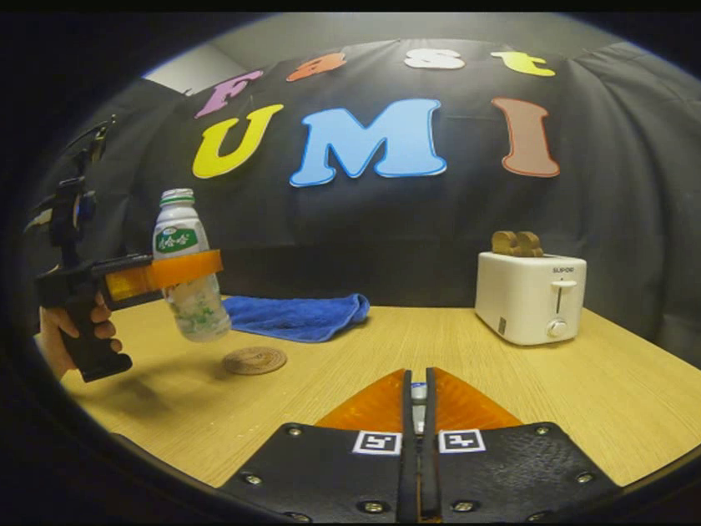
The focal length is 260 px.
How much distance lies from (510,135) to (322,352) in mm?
672

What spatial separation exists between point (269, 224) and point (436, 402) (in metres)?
0.629

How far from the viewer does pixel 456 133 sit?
479mm

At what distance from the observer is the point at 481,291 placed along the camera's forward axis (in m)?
0.476

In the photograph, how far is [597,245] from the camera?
1.251 ft

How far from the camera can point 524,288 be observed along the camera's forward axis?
0.302m

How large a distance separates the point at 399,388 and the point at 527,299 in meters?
0.300

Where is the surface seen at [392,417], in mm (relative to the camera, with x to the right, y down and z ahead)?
(13, 68, 80)

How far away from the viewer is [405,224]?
0.544 metres

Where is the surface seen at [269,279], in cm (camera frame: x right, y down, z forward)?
(-22.7, 4.5, 66.9)

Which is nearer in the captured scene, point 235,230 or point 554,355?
point 554,355

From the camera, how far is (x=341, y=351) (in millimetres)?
370

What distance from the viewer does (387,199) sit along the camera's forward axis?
54.6 cm

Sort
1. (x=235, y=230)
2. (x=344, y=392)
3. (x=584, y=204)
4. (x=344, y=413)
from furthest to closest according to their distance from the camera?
1. (x=235, y=230)
2. (x=584, y=204)
3. (x=344, y=392)
4. (x=344, y=413)

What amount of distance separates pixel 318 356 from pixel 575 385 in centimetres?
36.5

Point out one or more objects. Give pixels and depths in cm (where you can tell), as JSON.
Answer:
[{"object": "wooden table", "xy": [532, 385], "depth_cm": 20.2}, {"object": "folded blue towel", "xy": [300, 314], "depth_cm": 52.0}, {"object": "round coaster", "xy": [255, 360]}, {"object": "white toaster", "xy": [530, 297], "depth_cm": 29.5}]

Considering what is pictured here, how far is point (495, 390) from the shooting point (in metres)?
0.214
